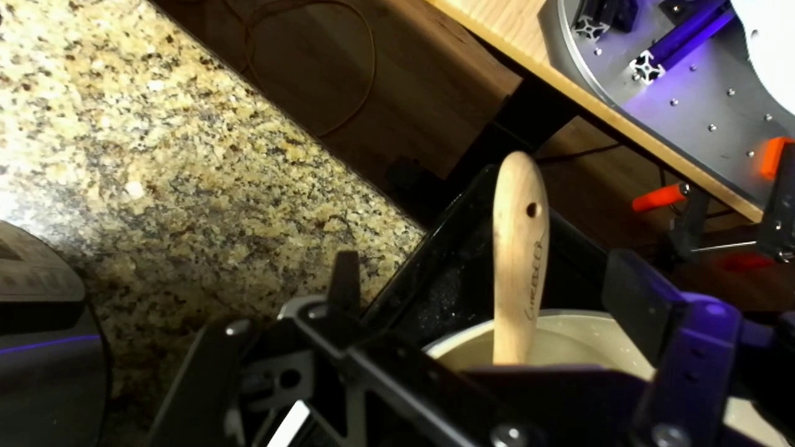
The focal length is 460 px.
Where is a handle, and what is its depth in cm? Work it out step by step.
Location: (520, 216)
Edges: (494, 257), (547, 257)
Apparent span = 547 − 494 = 53 px
Real span ≈ 2.2 cm
Depth = focal length × real span / apparent span = 460 × 2.2 / 53 = 19.1 cm
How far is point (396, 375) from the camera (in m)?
0.085
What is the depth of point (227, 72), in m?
0.402
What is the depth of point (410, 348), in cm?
9.3
